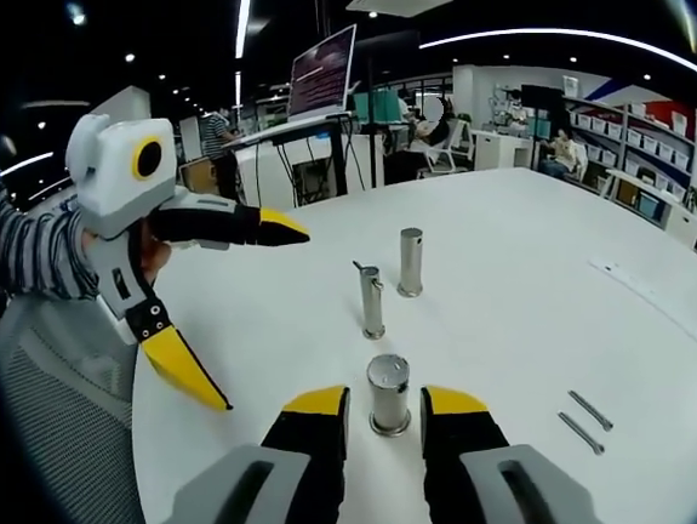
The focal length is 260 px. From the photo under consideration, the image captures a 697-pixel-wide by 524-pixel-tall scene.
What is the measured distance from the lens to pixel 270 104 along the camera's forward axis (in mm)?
4252

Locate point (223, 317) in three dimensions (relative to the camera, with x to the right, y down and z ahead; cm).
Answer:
(-13.3, 5.6, 24.4)

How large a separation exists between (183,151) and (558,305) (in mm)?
6068

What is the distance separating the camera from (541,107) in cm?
226.4

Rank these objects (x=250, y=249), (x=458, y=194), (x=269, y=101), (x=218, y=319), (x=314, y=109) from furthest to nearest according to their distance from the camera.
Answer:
(x=269, y=101) > (x=314, y=109) > (x=458, y=194) > (x=250, y=249) > (x=218, y=319)

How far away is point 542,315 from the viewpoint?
7.50 inches

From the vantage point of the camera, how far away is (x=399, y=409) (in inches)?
4.51

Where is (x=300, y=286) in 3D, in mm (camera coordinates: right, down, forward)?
(-53, 27, 276)

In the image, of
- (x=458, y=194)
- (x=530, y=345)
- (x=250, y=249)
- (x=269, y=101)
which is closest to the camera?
(x=530, y=345)

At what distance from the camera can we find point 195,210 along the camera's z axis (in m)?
0.17

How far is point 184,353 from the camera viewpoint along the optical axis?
102 mm

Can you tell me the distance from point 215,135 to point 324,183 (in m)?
1.63

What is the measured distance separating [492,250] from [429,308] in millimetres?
149

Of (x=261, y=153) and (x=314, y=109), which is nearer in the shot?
(x=314, y=109)

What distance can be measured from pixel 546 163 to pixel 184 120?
6.58 m

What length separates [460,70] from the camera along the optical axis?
4107 millimetres

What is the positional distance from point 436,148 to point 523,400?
2459 millimetres

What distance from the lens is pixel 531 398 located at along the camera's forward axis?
12.8cm

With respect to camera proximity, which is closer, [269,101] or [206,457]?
[206,457]

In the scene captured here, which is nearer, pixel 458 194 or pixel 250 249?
pixel 250 249

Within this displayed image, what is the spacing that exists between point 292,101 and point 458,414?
874 millimetres

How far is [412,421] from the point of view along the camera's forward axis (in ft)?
0.45

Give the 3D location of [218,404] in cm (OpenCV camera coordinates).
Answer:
(-6.0, 6.3, 9.2)
